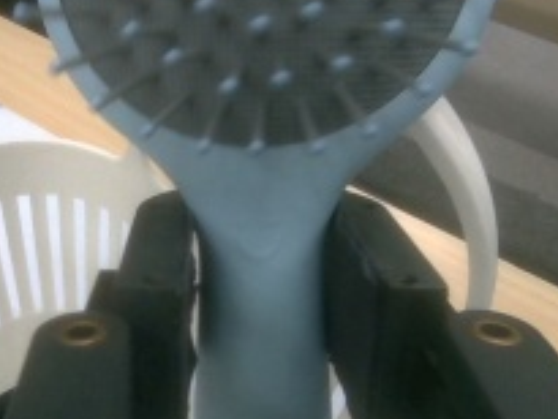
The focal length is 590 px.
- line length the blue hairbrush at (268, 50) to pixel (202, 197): 2.3 cm
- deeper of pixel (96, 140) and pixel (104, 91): pixel (96, 140)
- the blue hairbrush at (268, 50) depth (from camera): 8.1 cm
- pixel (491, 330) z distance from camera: 7.5 cm
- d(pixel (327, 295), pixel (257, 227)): 1.6 cm
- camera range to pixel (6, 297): 18.1 cm
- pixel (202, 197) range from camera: 8.8 cm
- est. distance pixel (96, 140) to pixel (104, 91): 27.4 cm
